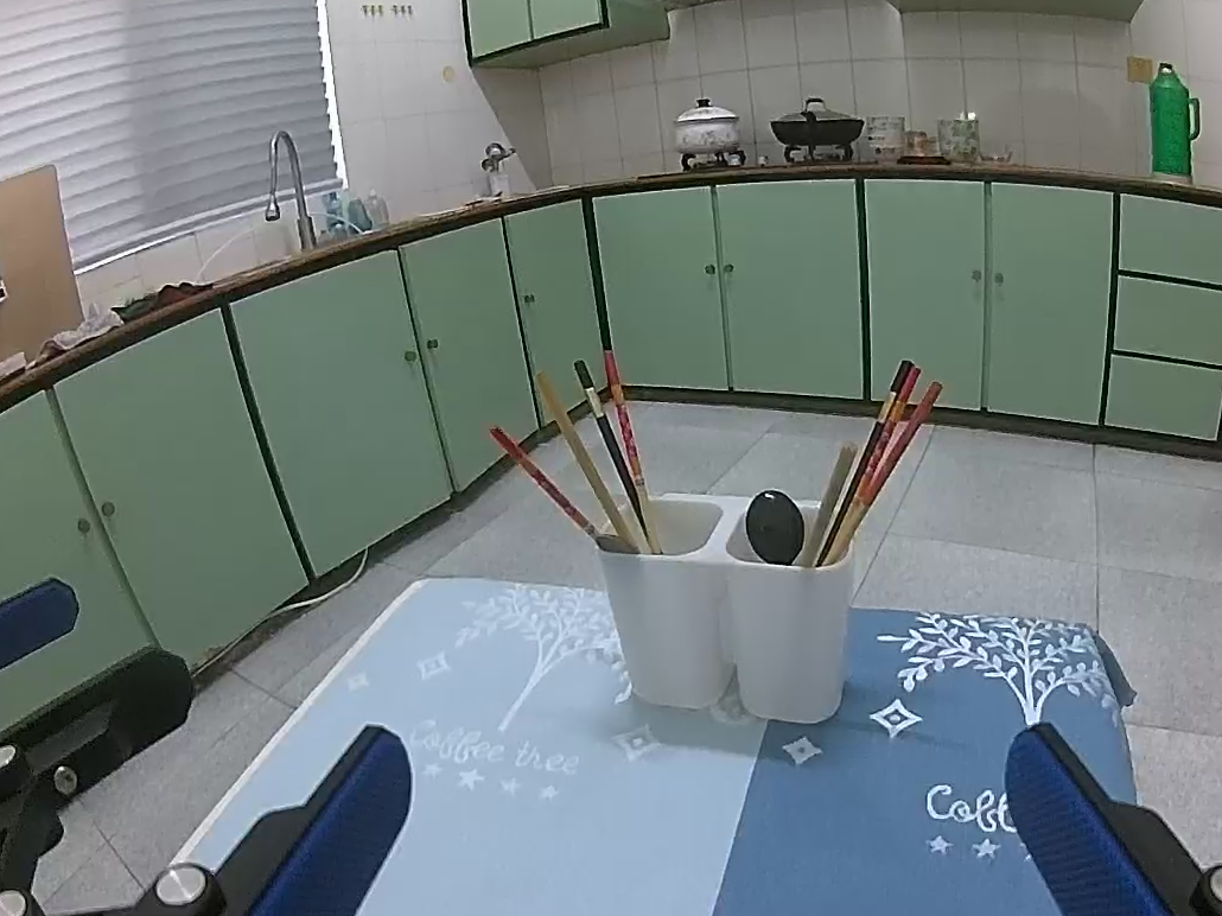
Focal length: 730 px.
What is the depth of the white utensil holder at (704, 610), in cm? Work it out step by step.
Physical span ≈ 14.2 cm
Edges: (608, 591), (846, 619)
Span in the image = √((846 − 608)² + (619 − 591)²) = 240 px
Depth = focal length × physical span ÷ span in the image = 730 × 14.2 ÷ 240 = 43.2 cm
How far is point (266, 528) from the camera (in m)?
1.429
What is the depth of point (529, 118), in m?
2.663
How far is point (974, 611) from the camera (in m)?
1.359
